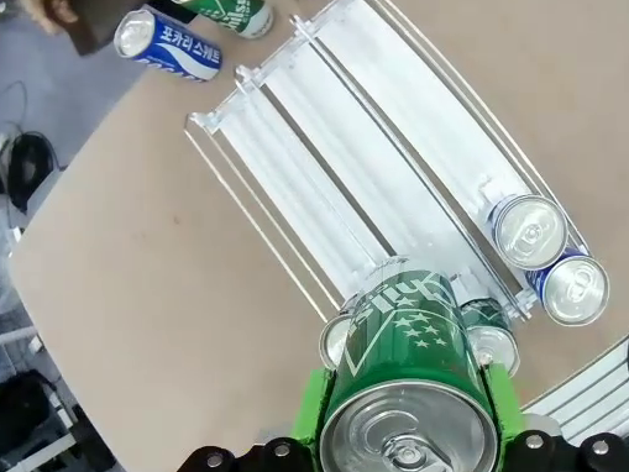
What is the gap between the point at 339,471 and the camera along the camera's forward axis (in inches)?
4.58

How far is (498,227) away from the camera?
29.3 cm

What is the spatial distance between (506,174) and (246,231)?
28.9 cm

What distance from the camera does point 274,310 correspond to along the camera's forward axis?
0.51 meters

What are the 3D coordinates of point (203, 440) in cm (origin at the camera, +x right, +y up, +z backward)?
(-15.8, -27.9, -56.0)

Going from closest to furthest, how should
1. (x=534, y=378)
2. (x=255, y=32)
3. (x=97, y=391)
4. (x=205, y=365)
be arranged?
(x=534, y=378) → (x=255, y=32) → (x=205, y=365) → (x=97, y=391)

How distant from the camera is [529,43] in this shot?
0.39 meters

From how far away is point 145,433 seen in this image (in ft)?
1.95

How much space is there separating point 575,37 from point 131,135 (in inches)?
21.26

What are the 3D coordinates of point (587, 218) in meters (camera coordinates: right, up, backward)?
(0.273, 0.022, -0.390)

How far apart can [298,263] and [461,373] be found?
38.0cm

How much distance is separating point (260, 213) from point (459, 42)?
0.28 m

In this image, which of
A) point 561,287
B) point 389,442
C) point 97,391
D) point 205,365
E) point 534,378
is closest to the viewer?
point 389,442

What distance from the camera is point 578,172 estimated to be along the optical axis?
1.276 ft

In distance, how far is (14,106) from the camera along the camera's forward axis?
185.5 cm

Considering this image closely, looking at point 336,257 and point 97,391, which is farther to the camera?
point 97,391

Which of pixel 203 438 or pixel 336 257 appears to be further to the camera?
pixel 203 438

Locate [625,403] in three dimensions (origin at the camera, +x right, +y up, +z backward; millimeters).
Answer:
(457, -240, -509)

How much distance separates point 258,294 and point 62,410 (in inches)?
79.09

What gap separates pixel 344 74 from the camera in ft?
1.48

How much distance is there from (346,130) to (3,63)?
2396mm

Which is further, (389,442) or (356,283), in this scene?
(356,283)

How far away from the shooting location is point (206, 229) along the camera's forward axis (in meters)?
0.52
